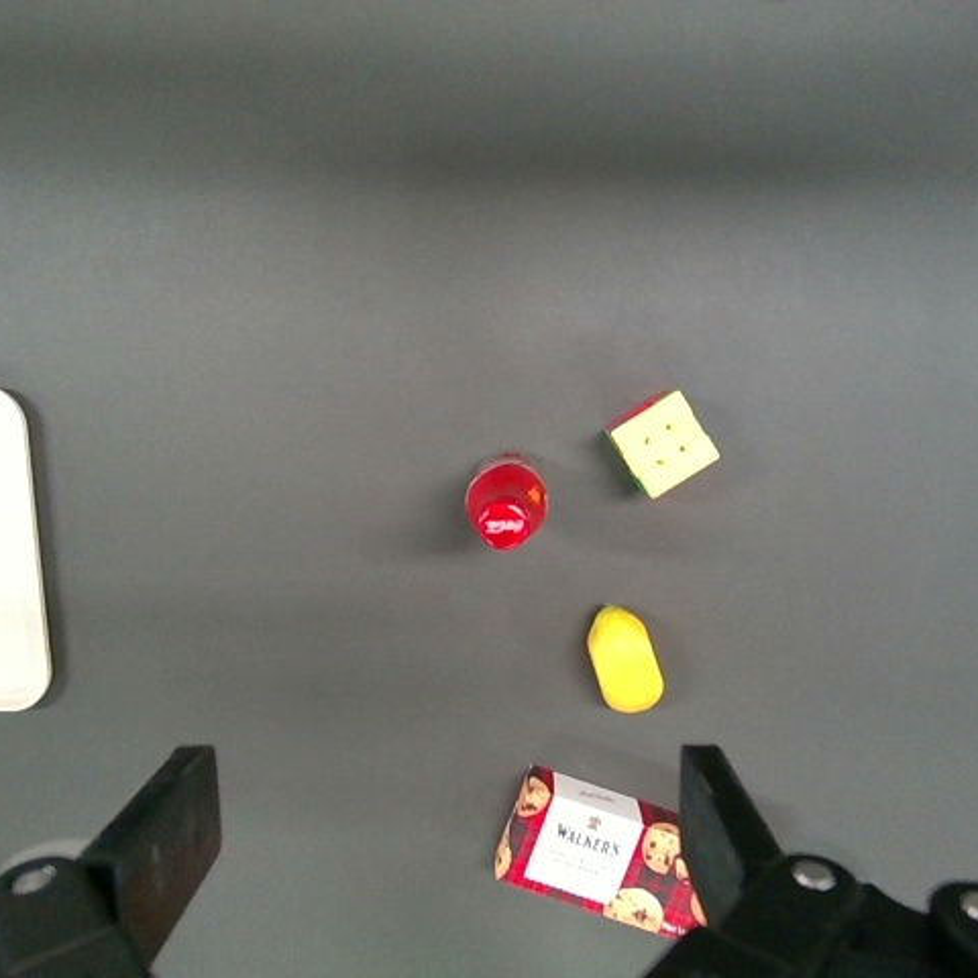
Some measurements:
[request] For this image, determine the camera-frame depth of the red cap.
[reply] 43.2 cm
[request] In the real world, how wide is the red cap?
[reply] 2.9 cm
